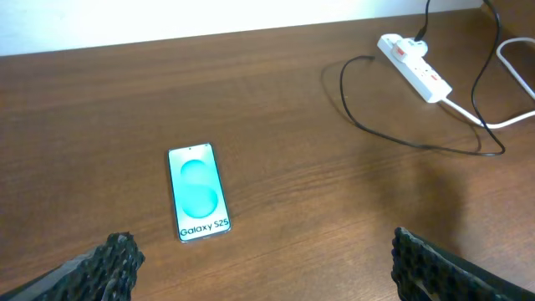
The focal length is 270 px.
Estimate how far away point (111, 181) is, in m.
0.389
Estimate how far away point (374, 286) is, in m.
0.358
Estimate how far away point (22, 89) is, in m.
0.457
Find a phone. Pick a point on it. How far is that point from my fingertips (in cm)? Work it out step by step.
Where the fingertips would meet: at (265, 247), depth ≈ 9.5 cm
Phone: at (203, 221), depth ≈ 36.6 cm
Forward = object depth - fingertip depth = 36.6 - 9.5 = 27.1 cm
Right of the fingertips ≈ -8.6 cm
Down from the fingertips ≈ 6.1 cm
Distance = sqrt(forward^2 + right^2 + down^2) = sqrt(27.1^2 + (-8.6)^2 + 6.1^2) = 29.1 cm
